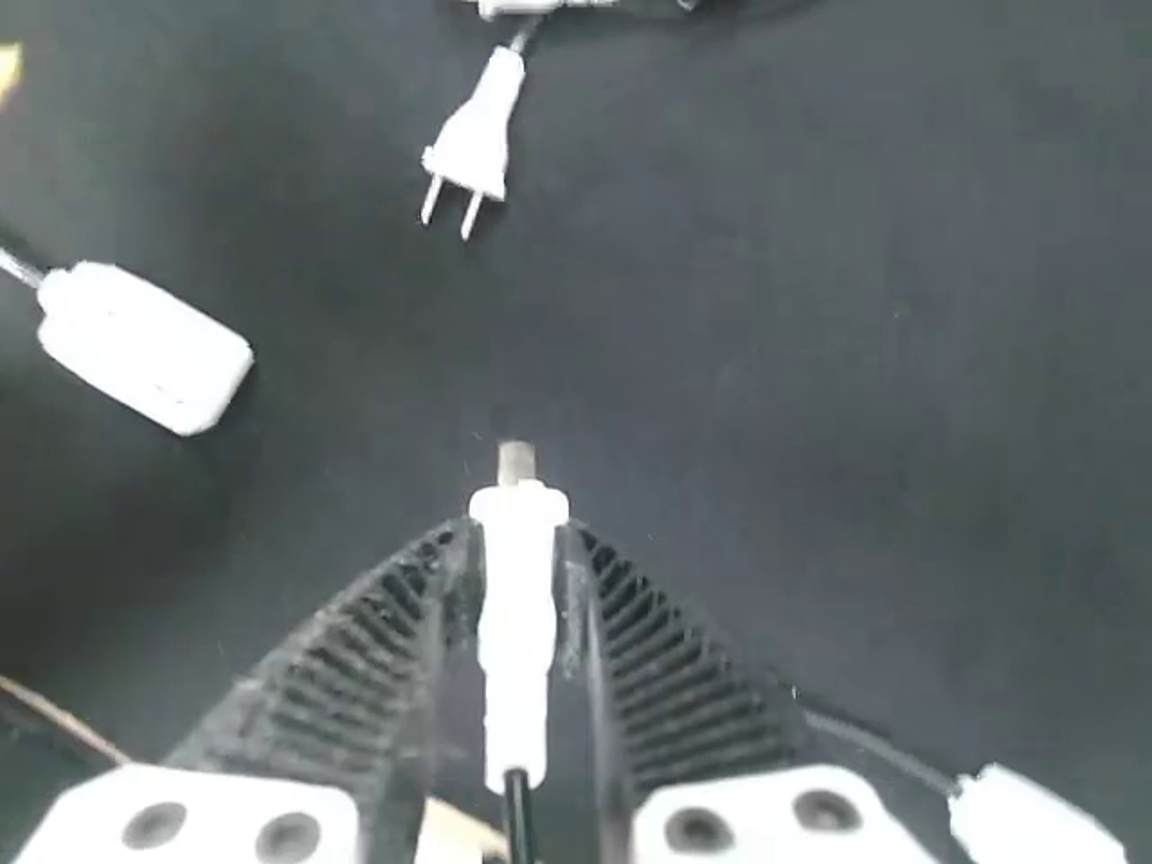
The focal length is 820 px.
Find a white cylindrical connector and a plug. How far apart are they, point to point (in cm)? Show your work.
White cylindrical connector: at (522, 513), depth ~ 12.7 cm
Plug: at (465, 157), depth ~ 23.4 cm
Difference across the image ~ 9.2 cm
Depth difference = 23.4 - 12.7 = 10.7 cm
Distance = sqrt(difference across the image**2 + depth difference**2) = sqrt(9.2**2 + 10.7**2) = 14.1 cm
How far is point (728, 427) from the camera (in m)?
0.26
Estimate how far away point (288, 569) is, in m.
0.26
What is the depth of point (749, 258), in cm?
24.6
